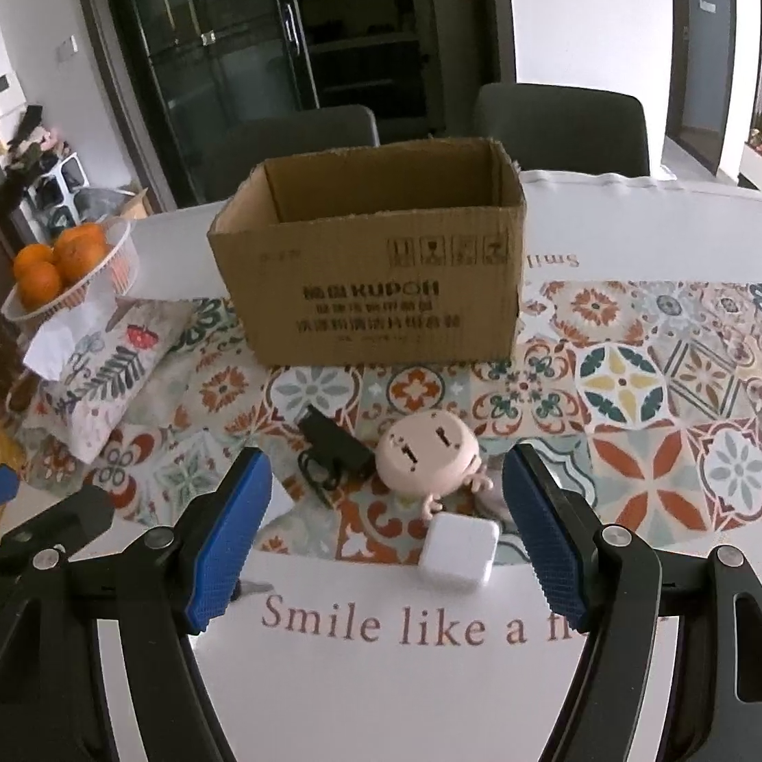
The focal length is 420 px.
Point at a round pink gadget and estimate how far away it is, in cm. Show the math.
Pixel: (426, 453)
Edge pixels: (385, 484), (476, 438)
Size in the image = √((476 - 385)² + (484 - 438)²) = 102 px
Real size ≈ 6.8 cm
Depth = focal length × real size / size in the image = 420 × 6.8 / 102 = 28.0 cm
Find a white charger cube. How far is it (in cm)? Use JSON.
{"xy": [456, 556], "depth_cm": 22.6}
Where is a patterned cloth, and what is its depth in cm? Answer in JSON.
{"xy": [693, 408], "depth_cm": 29.1}
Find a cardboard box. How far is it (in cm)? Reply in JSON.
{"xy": [369, 253], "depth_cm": 28.5}
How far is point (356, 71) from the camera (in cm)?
221.3
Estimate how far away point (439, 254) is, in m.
0.280
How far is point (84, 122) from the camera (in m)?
1.321
